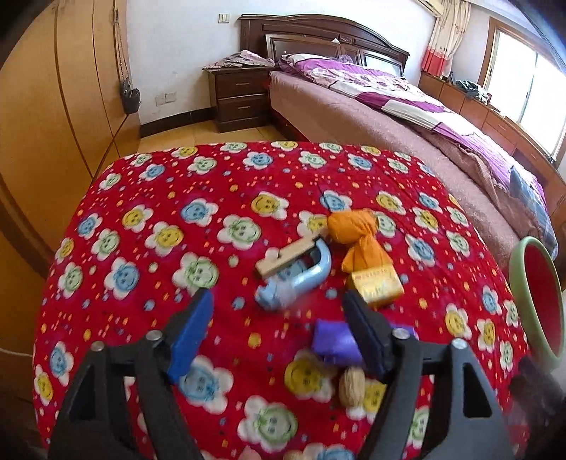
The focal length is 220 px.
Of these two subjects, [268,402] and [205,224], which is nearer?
[268,402]

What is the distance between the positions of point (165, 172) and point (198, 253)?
0.480ft

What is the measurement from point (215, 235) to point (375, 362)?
164 millimetres

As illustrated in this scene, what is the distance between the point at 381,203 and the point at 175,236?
225 millimetres

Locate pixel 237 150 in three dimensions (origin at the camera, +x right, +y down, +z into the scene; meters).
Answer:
(-0.060, -0.116, 0.284)

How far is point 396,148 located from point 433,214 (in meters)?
0.560

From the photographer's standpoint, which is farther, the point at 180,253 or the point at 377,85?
the point at 377,85

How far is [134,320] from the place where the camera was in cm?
13.2

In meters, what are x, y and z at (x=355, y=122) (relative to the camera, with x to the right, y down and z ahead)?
(0.314, -0.470, 0.792)

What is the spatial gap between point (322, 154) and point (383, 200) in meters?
0.111

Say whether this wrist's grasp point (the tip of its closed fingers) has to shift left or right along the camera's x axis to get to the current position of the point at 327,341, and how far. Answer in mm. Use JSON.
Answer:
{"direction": "right", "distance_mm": 28}

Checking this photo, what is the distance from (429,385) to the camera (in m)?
0.107

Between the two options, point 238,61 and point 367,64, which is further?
point 367,64

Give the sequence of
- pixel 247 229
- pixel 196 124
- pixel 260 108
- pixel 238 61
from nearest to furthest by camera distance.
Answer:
pixel 247 229 < pixel 238 61 < pixel 260 108 < pixel 196 124

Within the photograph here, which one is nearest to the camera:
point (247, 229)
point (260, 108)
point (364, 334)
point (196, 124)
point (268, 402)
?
point (364, 334)

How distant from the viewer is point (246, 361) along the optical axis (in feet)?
0.412

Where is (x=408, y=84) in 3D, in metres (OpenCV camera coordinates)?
(1.370, -1.607, 1.622)

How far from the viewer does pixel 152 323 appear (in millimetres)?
134

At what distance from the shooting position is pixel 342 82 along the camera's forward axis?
1043mm

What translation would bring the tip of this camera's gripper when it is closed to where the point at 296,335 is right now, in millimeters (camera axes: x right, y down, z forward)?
(11, 36, 9)

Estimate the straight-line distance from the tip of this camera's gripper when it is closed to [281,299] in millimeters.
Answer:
14

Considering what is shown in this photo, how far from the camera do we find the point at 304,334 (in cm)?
14.1

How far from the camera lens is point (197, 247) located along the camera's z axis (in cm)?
18.1

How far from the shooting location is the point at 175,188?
0.230m

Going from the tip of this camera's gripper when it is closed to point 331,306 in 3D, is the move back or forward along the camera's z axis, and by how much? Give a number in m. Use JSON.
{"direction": "forward", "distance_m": 0.026}

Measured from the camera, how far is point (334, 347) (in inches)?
4.51
